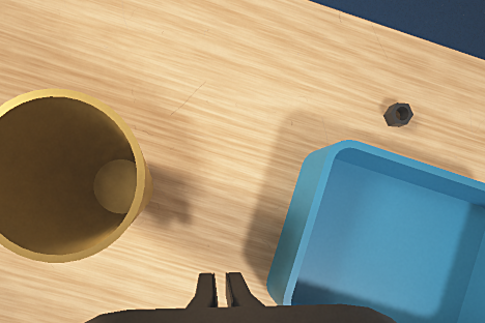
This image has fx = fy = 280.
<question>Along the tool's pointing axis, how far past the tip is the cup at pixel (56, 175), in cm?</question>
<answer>Approx. 0.7 cm</answer>
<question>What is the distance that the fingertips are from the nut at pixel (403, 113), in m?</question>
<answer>Approx. 0.196 m</answer>
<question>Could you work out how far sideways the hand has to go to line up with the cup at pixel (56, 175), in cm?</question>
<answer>Left: 9.2 cm</answer>
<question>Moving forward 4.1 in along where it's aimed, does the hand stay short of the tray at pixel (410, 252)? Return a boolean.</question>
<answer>False</answer>
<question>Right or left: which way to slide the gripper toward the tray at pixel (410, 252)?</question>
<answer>Right</answer>
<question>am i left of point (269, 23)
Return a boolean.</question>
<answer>True</answer>
